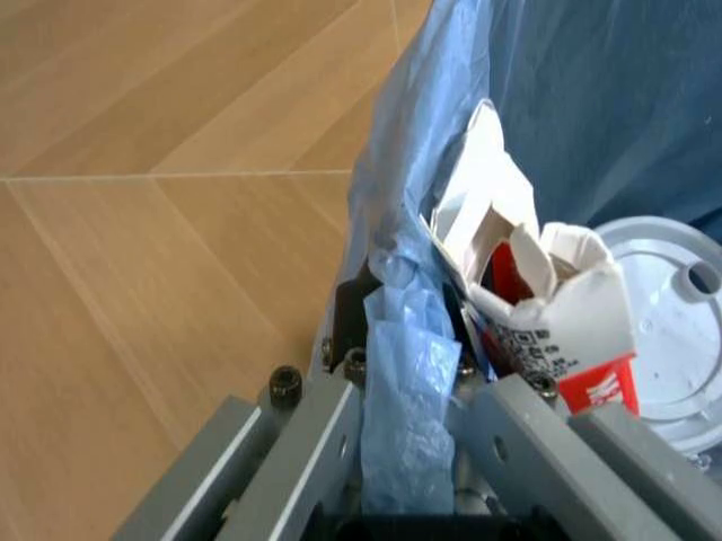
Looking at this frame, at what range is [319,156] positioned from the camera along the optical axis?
579 millimetres

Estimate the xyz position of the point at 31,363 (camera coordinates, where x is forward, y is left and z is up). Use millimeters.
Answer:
(439, 396, -82)

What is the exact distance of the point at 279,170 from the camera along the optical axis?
563 mm

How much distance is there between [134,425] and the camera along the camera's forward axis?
415 millimetres

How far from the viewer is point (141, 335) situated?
0.455 metres

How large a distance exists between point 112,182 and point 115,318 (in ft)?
0.578

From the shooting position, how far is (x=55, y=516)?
0.379m

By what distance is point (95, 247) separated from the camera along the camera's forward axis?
1.641ft

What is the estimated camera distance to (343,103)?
0.625 meters

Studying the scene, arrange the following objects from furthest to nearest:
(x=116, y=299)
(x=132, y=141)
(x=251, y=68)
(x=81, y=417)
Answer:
(x=251, y=68)
(x=132, y=141)
(x=116, y=299)
(x=81, y=417)

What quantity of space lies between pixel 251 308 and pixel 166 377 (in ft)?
0.379

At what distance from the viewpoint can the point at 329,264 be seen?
1.658 feet

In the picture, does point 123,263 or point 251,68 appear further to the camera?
point 251,68

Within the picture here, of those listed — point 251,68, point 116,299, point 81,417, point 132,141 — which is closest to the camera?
point 81,417

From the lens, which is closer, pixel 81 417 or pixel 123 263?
pixel 81 417

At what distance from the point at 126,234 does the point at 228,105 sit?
0.226 m

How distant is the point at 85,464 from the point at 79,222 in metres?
0.261

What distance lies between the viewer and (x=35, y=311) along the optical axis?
0.463 meters

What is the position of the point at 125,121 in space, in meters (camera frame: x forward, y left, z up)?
(0.588, 0.377, 0.185)

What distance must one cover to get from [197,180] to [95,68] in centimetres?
28.4

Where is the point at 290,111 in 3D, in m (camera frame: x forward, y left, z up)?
(0.613, 0.114, 0.204)

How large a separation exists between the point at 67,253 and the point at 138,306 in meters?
0.129

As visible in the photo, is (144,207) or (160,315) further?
(144,207)
